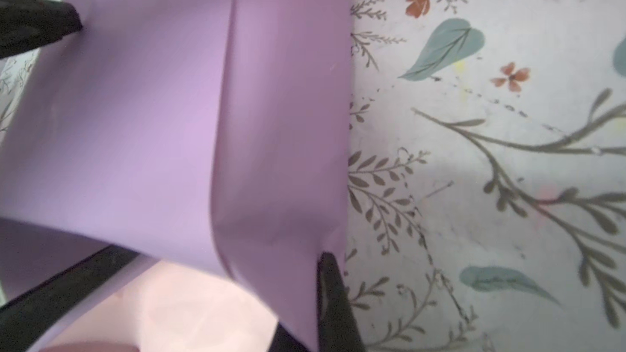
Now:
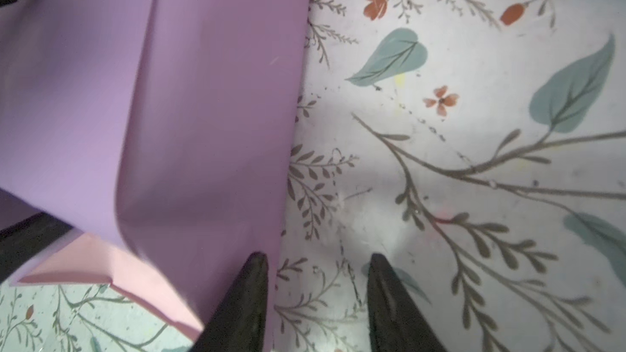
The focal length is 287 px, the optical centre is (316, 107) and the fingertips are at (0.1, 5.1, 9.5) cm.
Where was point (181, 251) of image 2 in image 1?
[276, 266]
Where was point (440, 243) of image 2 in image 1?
[551, 228]
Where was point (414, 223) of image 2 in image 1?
[513, 212]
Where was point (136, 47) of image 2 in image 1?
[220, 42]
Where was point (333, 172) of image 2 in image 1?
[403, 173]
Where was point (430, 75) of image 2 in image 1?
[493, 55]
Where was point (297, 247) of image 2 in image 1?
[373, 266]
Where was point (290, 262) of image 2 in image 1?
[368, 285]
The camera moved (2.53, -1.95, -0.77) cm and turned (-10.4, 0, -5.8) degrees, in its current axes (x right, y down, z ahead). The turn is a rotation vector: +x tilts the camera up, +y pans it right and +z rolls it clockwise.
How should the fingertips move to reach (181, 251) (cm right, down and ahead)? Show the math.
In image 1: (276, 266)
Lens distortion: small
Without the rotation = (276, 266) rotated by (10.4, 0, 5.8) degrees = (267, 199)
Shift in x = 267 − 181 = 86 px
Pixels from centre = 267 − 316 = -49 px
Depth = (focal length × move right − pixels from centre × move ahead) ÷ shift = (287 × 2.53 − (-49) × (-0.77)) ÷ 86 = (726.11 − 37.73) ÷ 86 = 688.38 ÷ 86 = 8.0 cm
Right of the camera ≈ -3.8 cm
Down from the camera ≈ 3.7 cm
Offset = (right, down, depth) − fingertips = (-3.8, 3.7, 8.0) − (0.1, 5.1, 9.5) = (-3.9, -1.4, -1.5) cm
Between the fingers? no
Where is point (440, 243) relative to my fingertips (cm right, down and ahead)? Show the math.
In image 1: (551, 228)
Lens distortion: small
Without the rotation = (551, 228) rotated by (10.4, 0, 5.8) degrees = (526, 192)
Shift in x = 526 − 440 = 86 px
Pixels from centre = 526 − 316 = 210 px
Depth = (focal length × move right − pixels from centre × move ahead) ÷ shift = (287 × 2.53 − 210 × (-0.77)) ÷ 86 = (726.11 − (-161.7)) ÷ 86 = 887.81 ÷ 86 = 10.3 cm
Right of the camera ≈ 4.4 cm
Down from the camera ≈ 4.6 cm
Offset = (right, down, depth) − fingertips = (4.4, 4.6, 10.3) − (0.1, 5.1, 9.5) = (4.3, -0.5, 0.8) cm
Between the fingers? maybe
